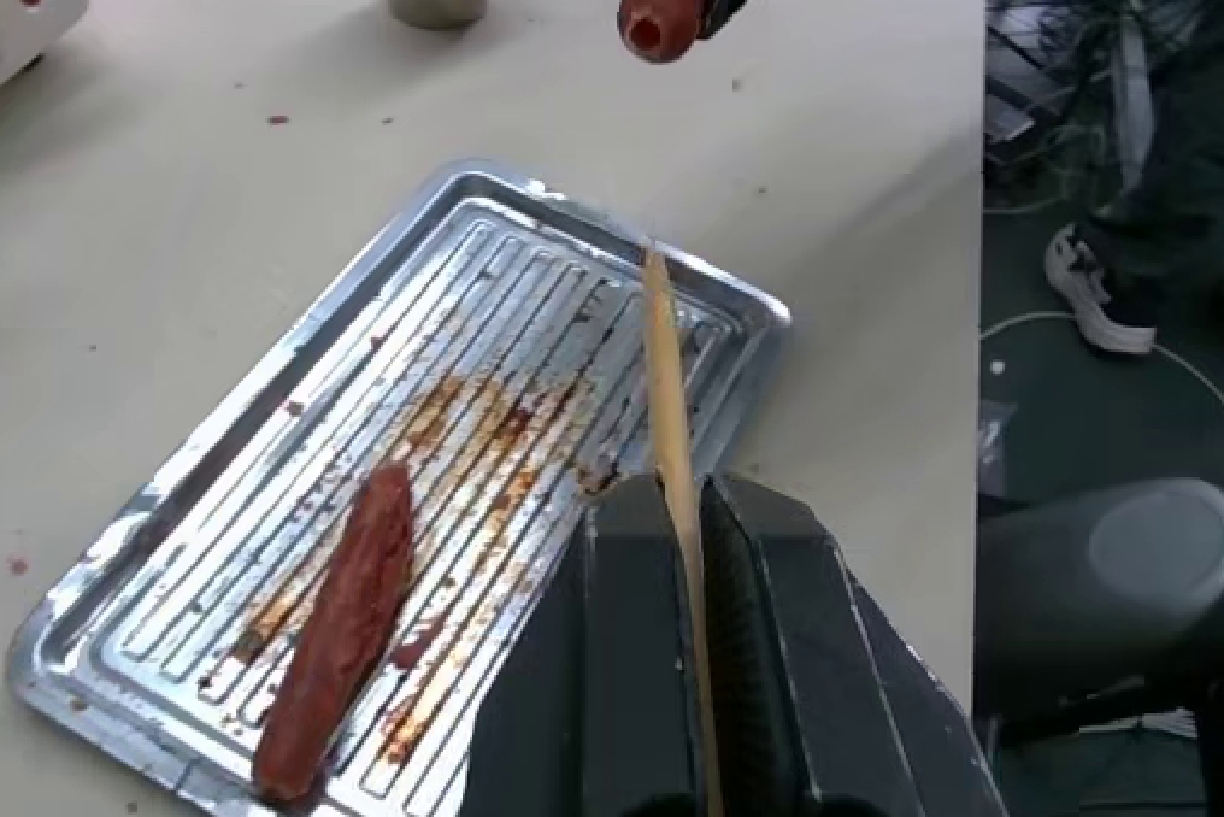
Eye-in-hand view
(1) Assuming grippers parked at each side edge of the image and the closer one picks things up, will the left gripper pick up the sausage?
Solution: yes
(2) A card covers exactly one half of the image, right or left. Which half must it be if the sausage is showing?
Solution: right
